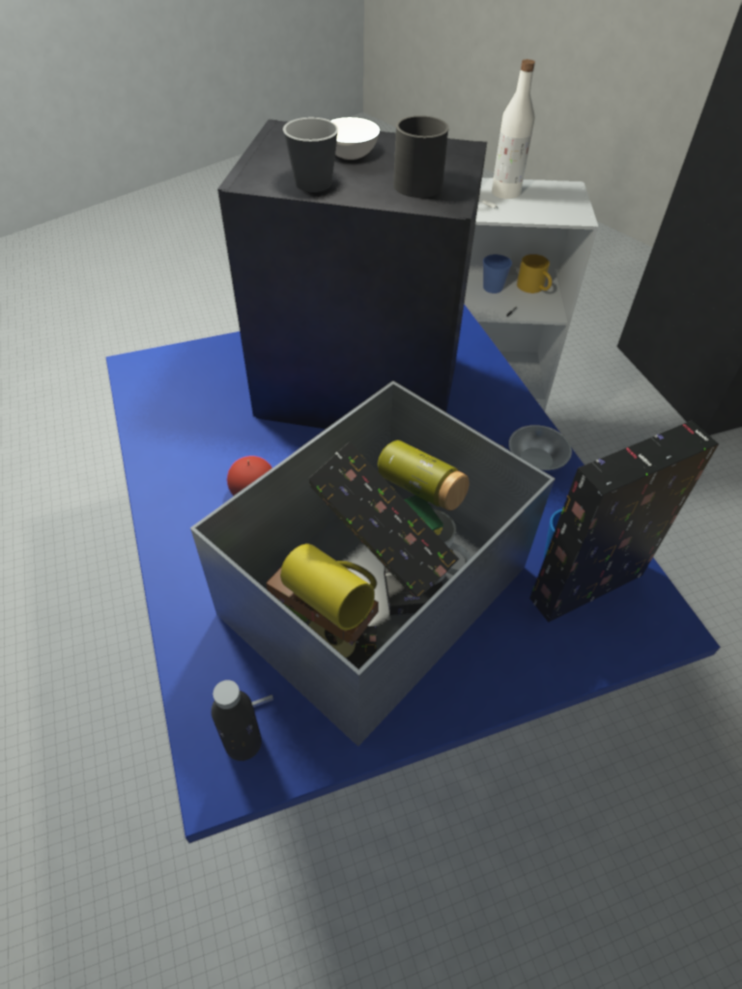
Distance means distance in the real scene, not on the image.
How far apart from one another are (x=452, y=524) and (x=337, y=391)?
369 millimetres

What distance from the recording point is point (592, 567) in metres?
0.977

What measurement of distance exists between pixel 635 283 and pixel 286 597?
8.813 ft

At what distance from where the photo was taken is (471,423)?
1.339 m

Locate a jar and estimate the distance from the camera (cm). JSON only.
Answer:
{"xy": [423, 475], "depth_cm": 96.2}

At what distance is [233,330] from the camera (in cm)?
277.1

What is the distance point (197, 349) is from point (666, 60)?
2518 mm

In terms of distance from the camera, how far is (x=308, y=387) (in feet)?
4.094

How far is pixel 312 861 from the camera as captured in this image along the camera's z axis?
5.021ft

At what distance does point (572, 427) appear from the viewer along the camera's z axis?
244.5 cm

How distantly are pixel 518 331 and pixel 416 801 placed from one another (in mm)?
1422

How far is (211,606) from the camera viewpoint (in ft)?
3.494

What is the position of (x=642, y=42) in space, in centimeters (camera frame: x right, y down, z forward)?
(112.1, -186.5, 281.7)

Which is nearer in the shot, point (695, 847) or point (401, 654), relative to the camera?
point (401, 654)

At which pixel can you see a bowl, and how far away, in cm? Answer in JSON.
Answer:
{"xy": [355, 133], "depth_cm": 108.5}

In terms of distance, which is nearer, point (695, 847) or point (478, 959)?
point (478, 959)

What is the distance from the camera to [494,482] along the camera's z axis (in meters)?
1.044

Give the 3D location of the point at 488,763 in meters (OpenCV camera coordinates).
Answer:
(0.288, 0.660, 1.677)

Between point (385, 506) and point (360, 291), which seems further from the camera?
point (360, 291)
